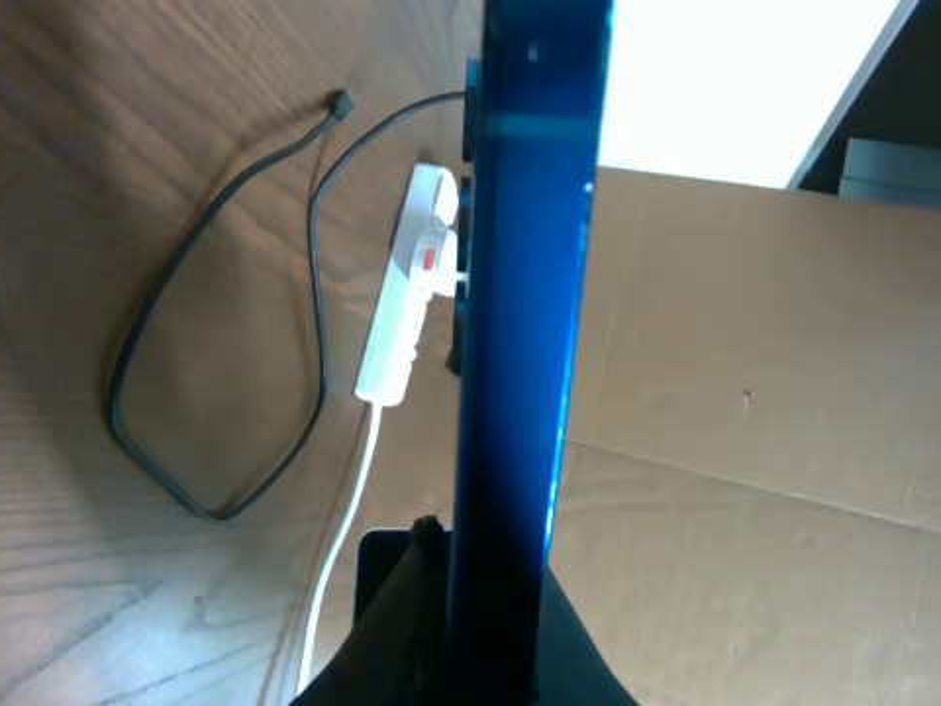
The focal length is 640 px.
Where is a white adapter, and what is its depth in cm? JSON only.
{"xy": [422, 265], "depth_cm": 51.1}
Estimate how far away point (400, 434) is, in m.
0.669
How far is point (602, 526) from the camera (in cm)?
89.8
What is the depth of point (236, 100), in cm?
31.5
